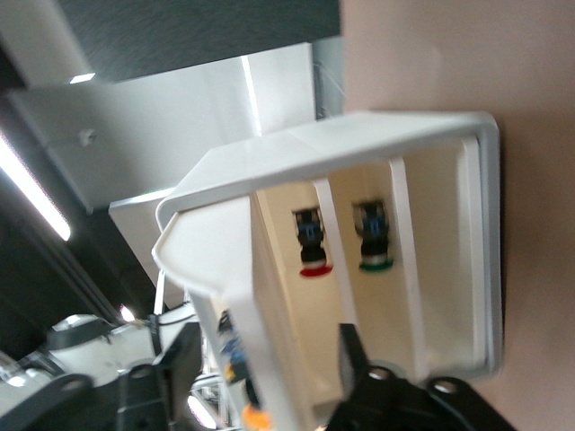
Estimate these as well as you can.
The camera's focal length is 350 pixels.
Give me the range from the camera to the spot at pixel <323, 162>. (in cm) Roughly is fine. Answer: 28 cm
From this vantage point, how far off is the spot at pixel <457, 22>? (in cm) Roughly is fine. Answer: 32 cm
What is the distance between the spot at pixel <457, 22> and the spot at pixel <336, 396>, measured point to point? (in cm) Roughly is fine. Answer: 40 cm
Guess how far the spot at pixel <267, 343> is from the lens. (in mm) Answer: 159 mm
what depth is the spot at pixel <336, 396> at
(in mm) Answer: 388 mm
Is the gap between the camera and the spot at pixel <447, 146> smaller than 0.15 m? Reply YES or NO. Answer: NO
